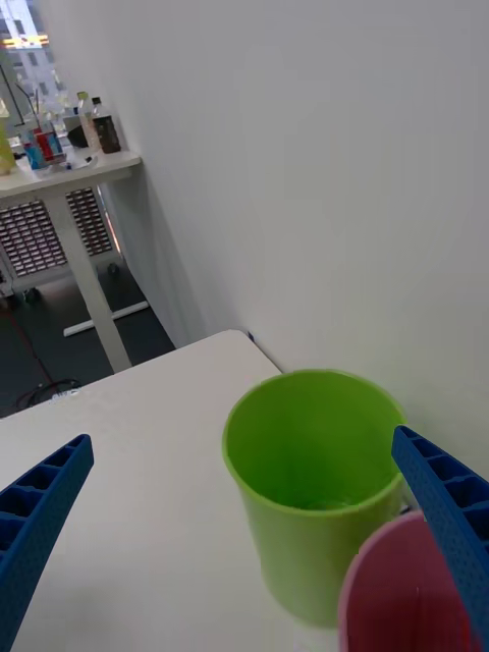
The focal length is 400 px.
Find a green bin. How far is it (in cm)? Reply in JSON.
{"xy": [310, 472], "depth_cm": 48.5}
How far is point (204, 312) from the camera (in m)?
1.271
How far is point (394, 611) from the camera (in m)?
0.300
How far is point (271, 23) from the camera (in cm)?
45.3
